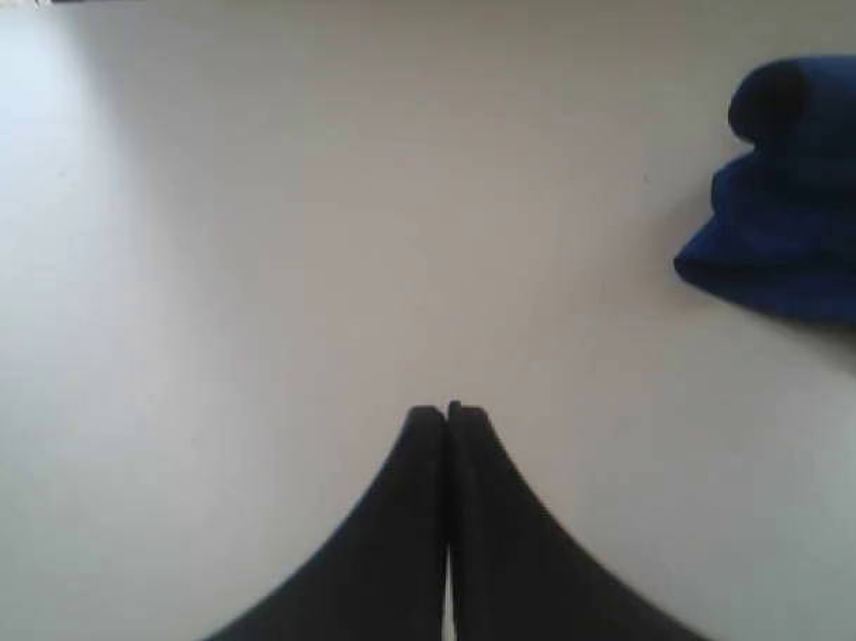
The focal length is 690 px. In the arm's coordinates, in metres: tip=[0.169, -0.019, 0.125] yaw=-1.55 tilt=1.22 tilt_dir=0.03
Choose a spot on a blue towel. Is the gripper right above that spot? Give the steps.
Blue towel: at (804, 190)
Spot straight below the gripper: below the picture
Offset right in the picture: about 0.169 m
Offset up in the picture: about 0.203 m
Picture right, in the arm's axes = (cos(yaw), sin(yaw)) = (cos(-1.55), sin(-1.55)) = (0.021, -1.000)
Picture up, in the arm's axes = (-sin(yaw), cos(yaw)) = (1.000, 0.021)
Move = offset right * picture right + offset up * picture up = 0.169 * (0.021, -1.000) + 0.203 * (1.000, 0.021) = (0.207, -0.165) m
New position = tip + move = (0.169, -0.019) + (0.207, -0.165) = (0.376, -0.184) m
Distance to move = sqrt(0.207^2 + (-0.165)^2) = 0.265 m
Lined up (within 0.02 m)? 0.265 >= 0.02, so no
